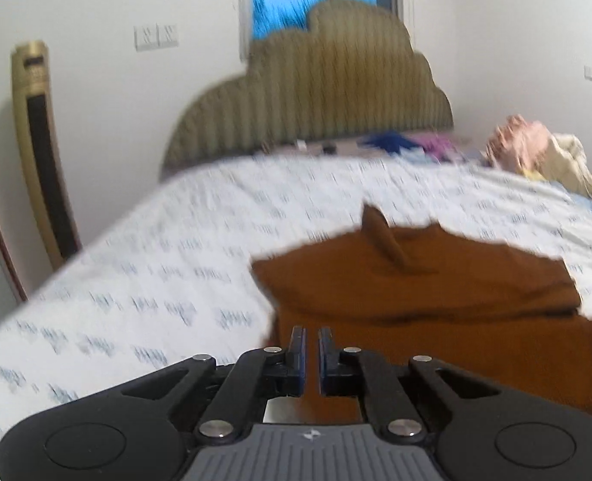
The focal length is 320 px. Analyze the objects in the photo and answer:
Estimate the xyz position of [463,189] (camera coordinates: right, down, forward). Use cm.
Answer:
(38.9, -12.3, 67.5)

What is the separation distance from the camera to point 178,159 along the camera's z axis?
3.812 feet

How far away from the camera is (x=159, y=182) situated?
118.7cm

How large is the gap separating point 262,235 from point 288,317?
0.202 meters

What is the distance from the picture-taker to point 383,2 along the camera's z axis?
159.2cm

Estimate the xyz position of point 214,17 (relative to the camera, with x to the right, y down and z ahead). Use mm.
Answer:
(-342, -915, 1054)

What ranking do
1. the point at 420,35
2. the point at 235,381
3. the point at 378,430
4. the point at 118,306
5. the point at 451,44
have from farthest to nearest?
the point at 451,44 > the point at 420,35 > the point at 118,306 > the point at 235,381 > the point at 378,430

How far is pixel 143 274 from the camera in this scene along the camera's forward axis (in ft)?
1.217

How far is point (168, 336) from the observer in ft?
0.951

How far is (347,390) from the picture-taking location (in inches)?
3.62

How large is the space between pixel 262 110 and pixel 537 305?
1255mm

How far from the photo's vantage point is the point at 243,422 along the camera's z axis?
61 millimetres

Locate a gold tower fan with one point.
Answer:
[42,151]

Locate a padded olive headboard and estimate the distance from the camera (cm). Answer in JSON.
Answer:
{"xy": [315, 100], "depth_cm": 142.9}

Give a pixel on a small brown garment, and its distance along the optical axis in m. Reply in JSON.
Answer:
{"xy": [422, 298], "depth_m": 0.332}

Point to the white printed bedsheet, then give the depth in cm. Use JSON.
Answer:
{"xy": [151, 272], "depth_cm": 37.7}

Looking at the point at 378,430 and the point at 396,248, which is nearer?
the point at 378,430

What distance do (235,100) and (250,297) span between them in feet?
3.554

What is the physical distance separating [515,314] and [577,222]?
0.426 m

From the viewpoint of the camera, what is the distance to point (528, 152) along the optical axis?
3.229 ft

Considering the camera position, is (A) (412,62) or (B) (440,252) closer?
(B) (440,252)
